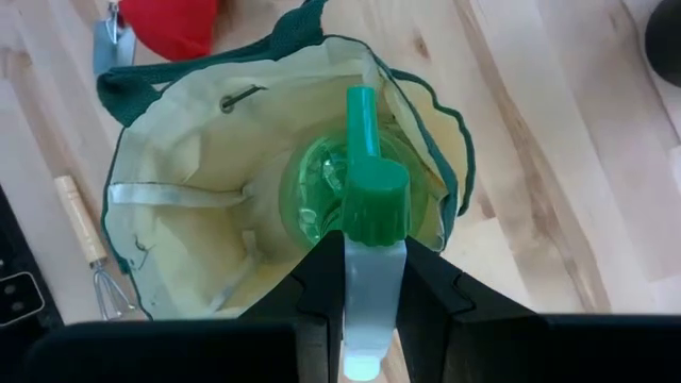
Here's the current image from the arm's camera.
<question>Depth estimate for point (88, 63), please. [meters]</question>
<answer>0.338</answer>
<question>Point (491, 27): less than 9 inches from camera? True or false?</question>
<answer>False.</answer>
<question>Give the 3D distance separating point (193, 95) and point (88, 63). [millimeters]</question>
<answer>243</answer>
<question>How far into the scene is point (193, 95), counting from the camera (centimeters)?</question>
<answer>18.1</answer>
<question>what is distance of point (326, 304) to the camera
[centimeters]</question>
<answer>6.3</answer>
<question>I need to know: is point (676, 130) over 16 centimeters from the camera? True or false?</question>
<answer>True.</answer>
